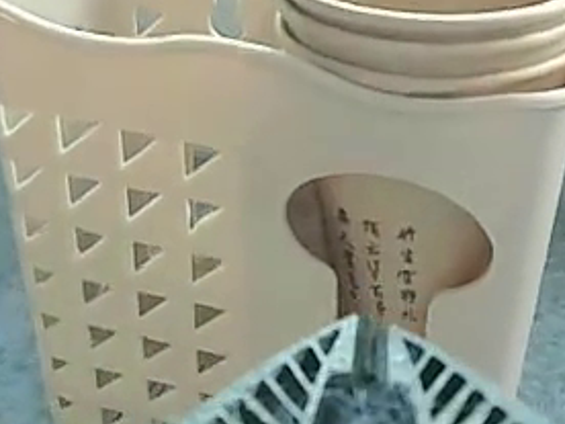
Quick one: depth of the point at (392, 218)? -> The point at (392, 218) sits 214 mm from the camera.
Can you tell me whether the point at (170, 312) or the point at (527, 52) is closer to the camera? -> Of the point at (527, 52) and the point at (170, 312), the one nearer the lens is the point at (527, 52).
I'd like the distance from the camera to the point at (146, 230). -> The z-distance from the camera to the point at (146, 230) is 236 mm.
